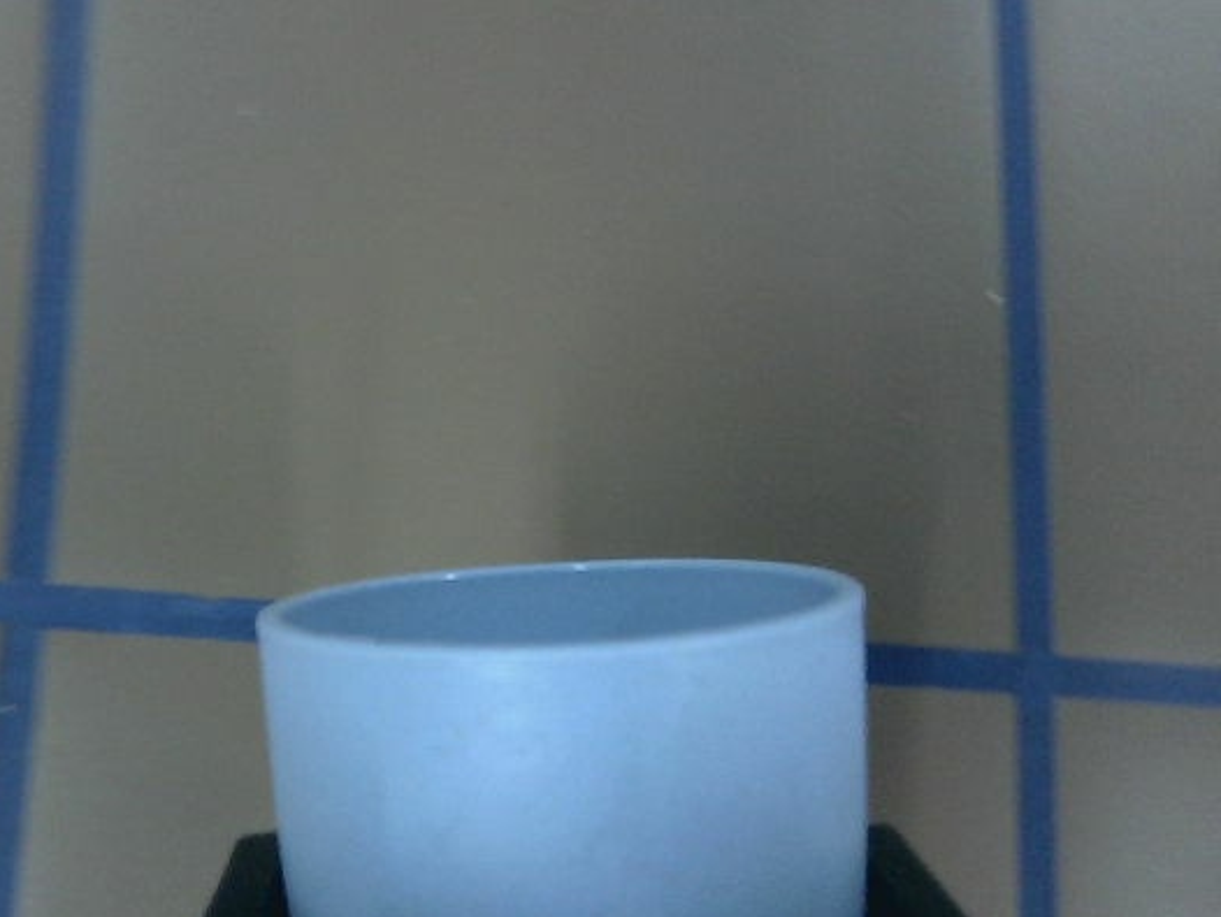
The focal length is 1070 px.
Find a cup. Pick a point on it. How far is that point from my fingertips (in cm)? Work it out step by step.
Where the fingertips would meet: at (565, 876), depth ~ 16.0 cm
Cup: at (567, 788), depth ~ 12.0 cm
Ahead = object depth - fingertip depth = 12.0 - 16.0 = -4.0 cm
Right of the fingertips ~ -0.2 cm
Down from the fingertips ~ -2.5 cm
Distance = sqrt(ahead**2 + right**2 + down**2) = sqrt((-4.0)**2 + (-0.2)**2 + (-2.5)**2) = 4.7 cm
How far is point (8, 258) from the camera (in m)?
0.237
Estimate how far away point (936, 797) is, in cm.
24.7
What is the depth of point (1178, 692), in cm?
25.7
